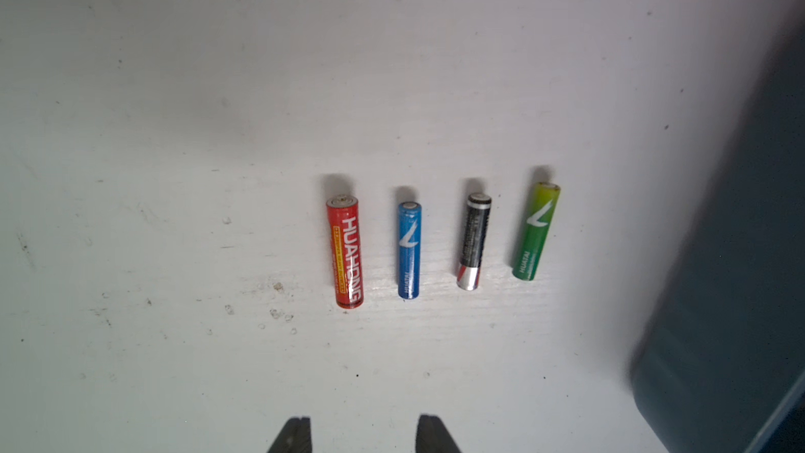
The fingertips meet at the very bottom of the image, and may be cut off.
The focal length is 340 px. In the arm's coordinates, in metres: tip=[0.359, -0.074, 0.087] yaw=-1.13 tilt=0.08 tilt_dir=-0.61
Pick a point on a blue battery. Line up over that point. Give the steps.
Blue battery: at (411, 212)
Going straight down, the gripper lands at: (358, 295)
Gap right in the image: about 0.022 m
Gap up in the image: about 0.035 m
Image right, in the arm's axes = (cos(yaw), sin(yaw)) = (cos(-1.13), sin(-1.13)) = (0.427, -0.904)
Image up, in the arm's axes = (-sin(yaw), cos(yaw)) = (0.904, 0.427)
Move = gap right * image right + gap up * image up = 0.022 * (0.427, -0.904) + 0.035 * (0.904, 0.427) = (0.041, -0.005) m
New position = tip + move = (0.359, -0.074) + (0.041, -0.005) = (0.400, -0.079) m
Length of the move = sqrt(0.041^2 + (-0.005)^2) = 0.041 m
Lined up before the move (within 0.02 m)? 0.041 >= 0.02, so no
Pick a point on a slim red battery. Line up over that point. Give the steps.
Slim red battery: at (343, 206)
Going straight down, the gripper lands at: (358, 295)
Gap right in the image: about -0.006 m
Gap up in the image: about 0.039 m
Image right, in the arm's axes = (cos(yaw), sin(yaw)) = (cos(-1.13), sin(-1.13)) = (0.427, -0.904)
Image up, in the arm's axes = (-sin(yaw), cos(yaw)) = (0.904, 0.427)
Move = gap right * image right + gap up * image up = -0.006 * (0.427, -0.904) + 0.039 * (0.904, 0.427) = (0.033, 0.022) m
New position = tip + move = (0.359, -0.074) + (0.033, 0.022) = (0.392, -0.052) m
Length of the move = sqrt(0.033^2 + 0.022^2) = 0.040 m
Lined up before the move (within 0.02 m)? 0.040 >= 0.02, so no
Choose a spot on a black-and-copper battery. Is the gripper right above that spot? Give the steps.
Black-and-copper battery: at (479, 201)
Going straight down, the gripper lands at: (358, 295)
Gap right in the image: about 0.051 m
Gap up in the image: about 0.039 m
Image right, in the arm's axes = (cos(yaw), sin(yaw)) = (cos(-1.13), sin(-1.13)) = (0.427, -0.904)
Image up, in the arm's axes = (-sin(yaw), cos(yaw)) = (0.904, 0.427)
Move = gap right * image right + gap up * image up = 0.051 * (0.427, -0.904) + 0.039 * (0.904, 0.427) = (0.057, -0.029) m
New position = tip + move = (0.359, -0.074) + (0.057, -0.029) = (0.416, -0.103) m
Length of the move = sqrt(0.057^2 + (-0.029)^2) = 0.064 m
Lined up (within 0.02 m)? 0.064 >= 0.02, so no
